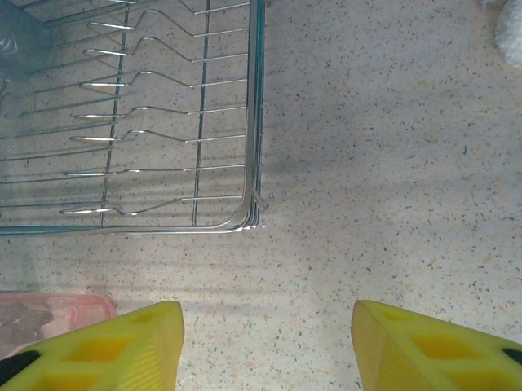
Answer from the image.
The rack seen at column 133, row 133 has a depth from the camera of thirty-eight centimetres.
The left-right offset of the rack seen at column 133, row 133 with respect to the end effector is sixteen centimetres to the left.
